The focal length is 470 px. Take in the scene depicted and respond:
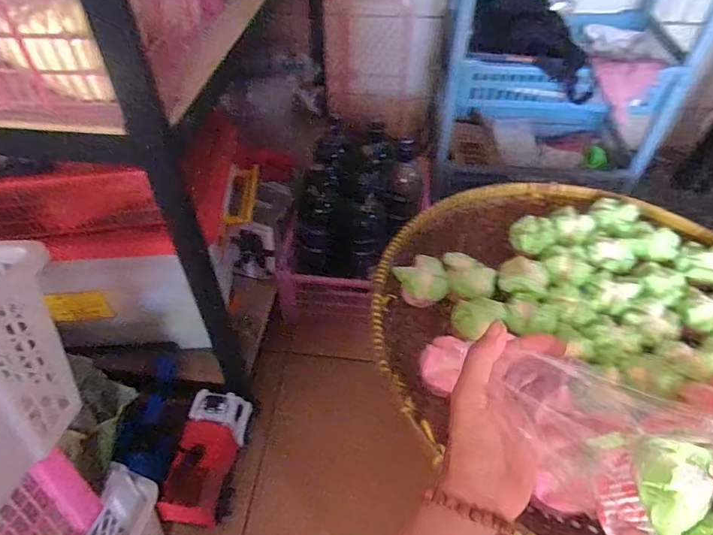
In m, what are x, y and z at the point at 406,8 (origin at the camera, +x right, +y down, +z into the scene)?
(0.121, -0.629, 1.161)

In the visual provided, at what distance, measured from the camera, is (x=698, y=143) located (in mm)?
1154

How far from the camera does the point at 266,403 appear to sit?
0.789 m

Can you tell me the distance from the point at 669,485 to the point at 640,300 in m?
0.561

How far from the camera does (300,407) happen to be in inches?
32.00

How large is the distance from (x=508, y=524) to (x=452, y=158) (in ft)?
3.063

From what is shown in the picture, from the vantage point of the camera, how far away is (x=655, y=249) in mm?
777

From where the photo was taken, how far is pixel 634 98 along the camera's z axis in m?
0.944

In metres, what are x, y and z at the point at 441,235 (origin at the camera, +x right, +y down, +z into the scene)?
(0.153, -0.058, 0.860)

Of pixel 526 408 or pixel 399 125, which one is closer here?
pixel 526 408

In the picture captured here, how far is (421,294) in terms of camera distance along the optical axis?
28.31 inches

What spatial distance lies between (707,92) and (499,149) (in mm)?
496

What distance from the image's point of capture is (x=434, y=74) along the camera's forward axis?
1264 millimetres

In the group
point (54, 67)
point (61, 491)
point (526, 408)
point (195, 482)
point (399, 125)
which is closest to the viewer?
point (526, 408)

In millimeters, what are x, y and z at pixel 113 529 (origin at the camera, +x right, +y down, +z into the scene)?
(-291, 313, 549)

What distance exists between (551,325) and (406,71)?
84.8cm

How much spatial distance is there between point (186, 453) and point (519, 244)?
2.014 ft

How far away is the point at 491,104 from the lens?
1.019 meters

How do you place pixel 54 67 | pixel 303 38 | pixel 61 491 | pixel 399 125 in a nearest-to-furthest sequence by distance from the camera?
pixel 54 67
pixel 61 491
pixel 303 38
pixel 399 125

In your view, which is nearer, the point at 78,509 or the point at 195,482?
the point at 78,509

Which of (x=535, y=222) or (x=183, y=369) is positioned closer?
(x=183, y=369)

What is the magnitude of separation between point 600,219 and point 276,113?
2.198ft

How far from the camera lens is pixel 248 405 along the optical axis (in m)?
0.764
